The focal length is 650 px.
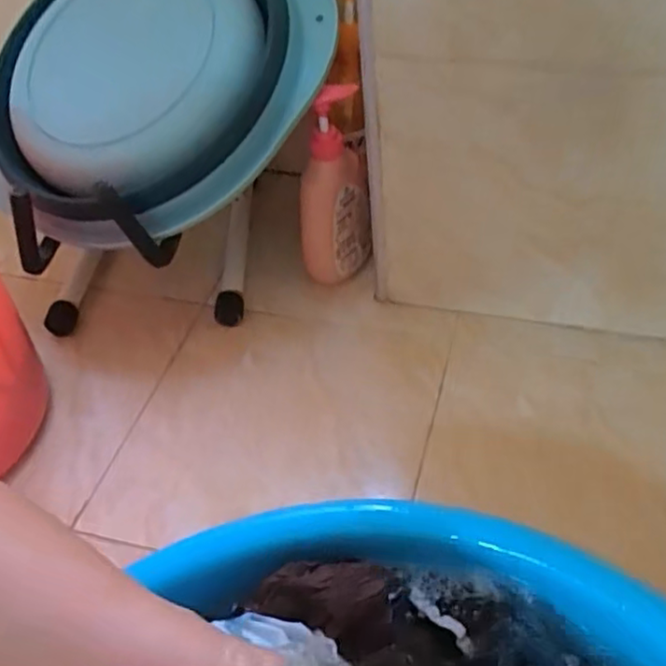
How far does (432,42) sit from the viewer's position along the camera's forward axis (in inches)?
21.08

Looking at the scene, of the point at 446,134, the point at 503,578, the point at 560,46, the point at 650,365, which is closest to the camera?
the point at 503,578

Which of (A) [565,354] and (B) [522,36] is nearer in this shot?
(B) [522,36]

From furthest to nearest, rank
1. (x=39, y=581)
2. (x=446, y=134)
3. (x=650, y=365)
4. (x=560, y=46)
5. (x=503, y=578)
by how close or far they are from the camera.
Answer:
1. (x=650, y=365)
2. (x=446, y=134)
3. (x=560, y=46)
4. (x=503, y=578)
5. (x=39, y=581)

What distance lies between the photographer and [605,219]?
1.977ft

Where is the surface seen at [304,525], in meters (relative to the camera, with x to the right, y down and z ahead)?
(-0.018, 0.118, 0.394)

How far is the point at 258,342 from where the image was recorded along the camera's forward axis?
73.3 cm

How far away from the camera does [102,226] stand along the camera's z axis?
637 mm

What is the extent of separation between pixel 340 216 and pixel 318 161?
0.07 m

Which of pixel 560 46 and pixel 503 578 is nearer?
pixel 503 578

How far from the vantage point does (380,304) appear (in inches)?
30.06

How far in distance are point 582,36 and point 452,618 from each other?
432 millimetres

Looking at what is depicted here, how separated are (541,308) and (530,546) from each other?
380mm

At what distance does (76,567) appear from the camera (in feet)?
0.90

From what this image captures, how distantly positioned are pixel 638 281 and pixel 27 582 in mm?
595

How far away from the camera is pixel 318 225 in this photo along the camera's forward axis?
0.73 meters

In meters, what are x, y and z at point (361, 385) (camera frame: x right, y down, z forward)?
(0.030, 0.056, 0.687)

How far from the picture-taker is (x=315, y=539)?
39.2cm

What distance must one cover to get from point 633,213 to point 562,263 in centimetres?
8.7

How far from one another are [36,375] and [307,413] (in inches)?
10.98

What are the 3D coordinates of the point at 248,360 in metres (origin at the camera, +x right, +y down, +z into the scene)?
(-0.091, 0.030, 0.716)

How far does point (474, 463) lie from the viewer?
0.60 meters

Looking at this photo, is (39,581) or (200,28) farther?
(200,28)
